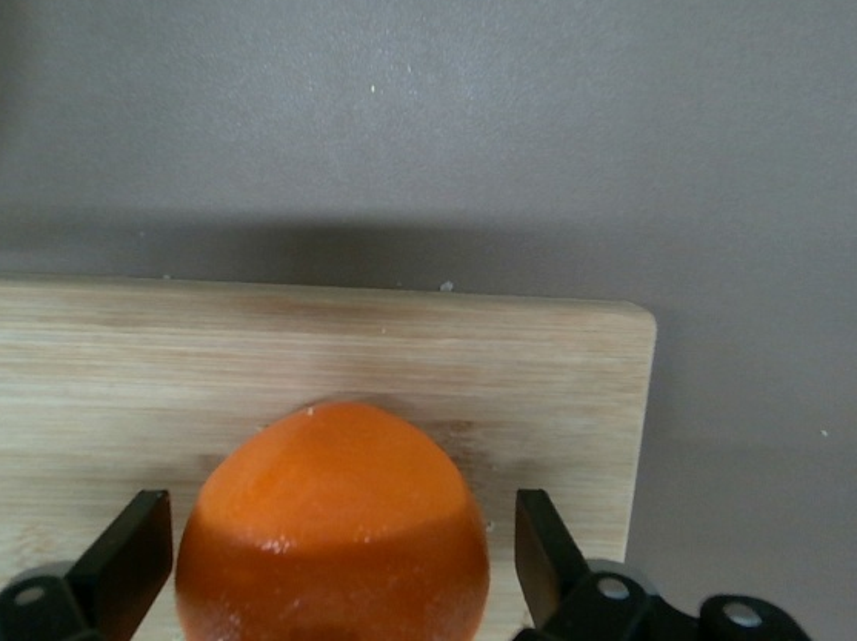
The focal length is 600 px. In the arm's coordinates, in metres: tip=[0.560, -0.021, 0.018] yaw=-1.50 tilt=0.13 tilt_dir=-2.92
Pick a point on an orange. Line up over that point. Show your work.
Orange: pixel (331, 534)
Where the gripper would land: (344, 503)
Error right in the picture ~ -0.001 m
Error up in the picture ~ 0.017 m, after correcting for the viewing angle (in raw pixels, the point is below the landing spot)
Picture right, in the arm's axes = (cos(yaw), sin(yaw)) = (cos(-1.50), sin(-1.50)) = (0.071, -0.997)
Picture up, in the arm's axes = (-sin(yaw), cos(yaw)) = (0.997, 0.071)
Move = error right * picture right + error up * picture up = -0.001 * (0.071, -0.997) + 0.017 * (0.997, 0.071) = (0.017, 0.002) m
Goal = tip + move = (0.560, -0.021) + (0.017, 0.002) = (0.577, -0.019) m
Distance to move = sqrt(0.017**2 + 0.002**2) = 0.017 m
Lined up already (within 0.02 m)? 0.017 < 0.02, so yes
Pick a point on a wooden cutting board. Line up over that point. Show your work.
Wooden cutting board: pixel (70, 381)
Where the gripper would land: (344, 503)
Error right in the picture ~ -0.076 m
Error up in the picture ~ 0.033 m
Picture right, in the arm's axes = (cos(yaw), sin(yaw)) = (cos(-1.50), sin(-1.50)) = (0.071, -0.997)
Picture up, in the arm's axes = (-sin(yaw), cos(yaw)) = (0.997, 0.071)
Move = error right * picture right + error up * picture up = -0.076 * (0.071, -0.997) + 0.033 * (0.997, 0.071) = (0.028, 0.078) m
Goal = tip + move = (0.560, -0.021) + (0.028, 0.078) = (0.588, 0.057) m
Distance to move = sqrt(0.028**2 + 0.078**2) = 0.083 m
Lined up already (within 0.02 m)? 0.083 >= 0.02, so no
